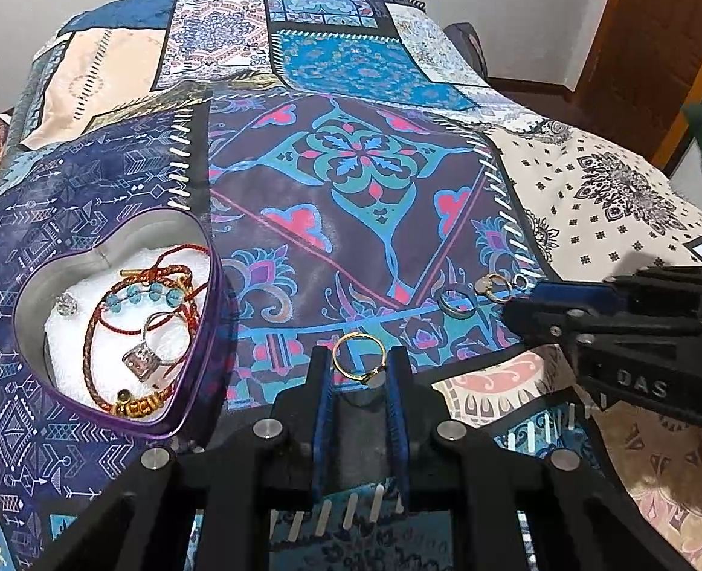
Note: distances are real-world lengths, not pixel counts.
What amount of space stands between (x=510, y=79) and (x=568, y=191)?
184.5 cm

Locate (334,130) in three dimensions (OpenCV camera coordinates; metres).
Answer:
(-0.011, -0.101, 0.227)

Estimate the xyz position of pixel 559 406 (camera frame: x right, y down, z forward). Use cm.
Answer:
(10.0, 6.0, 15.3)

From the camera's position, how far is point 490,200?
224mm

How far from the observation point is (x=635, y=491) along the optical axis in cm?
12.2

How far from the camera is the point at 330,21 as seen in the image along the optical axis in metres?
0.512

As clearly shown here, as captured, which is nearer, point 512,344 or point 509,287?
point 512,344

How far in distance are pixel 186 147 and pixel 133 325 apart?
0.127 meters

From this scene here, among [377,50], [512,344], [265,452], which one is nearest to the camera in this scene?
[265,452]

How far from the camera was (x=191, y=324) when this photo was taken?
130 millimetres

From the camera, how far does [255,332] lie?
16.0 cm

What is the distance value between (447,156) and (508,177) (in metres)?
0.050

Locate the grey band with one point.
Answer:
[456, 301]

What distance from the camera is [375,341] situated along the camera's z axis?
0.169 m

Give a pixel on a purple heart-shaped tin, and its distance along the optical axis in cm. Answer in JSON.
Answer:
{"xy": [192, 402], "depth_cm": 11.4}

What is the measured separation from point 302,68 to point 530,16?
1609 mm

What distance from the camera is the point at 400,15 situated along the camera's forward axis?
0.563 m

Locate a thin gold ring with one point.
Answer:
(359, 358)

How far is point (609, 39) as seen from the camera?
1.254 m

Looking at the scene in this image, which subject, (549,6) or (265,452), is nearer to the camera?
(265,452)
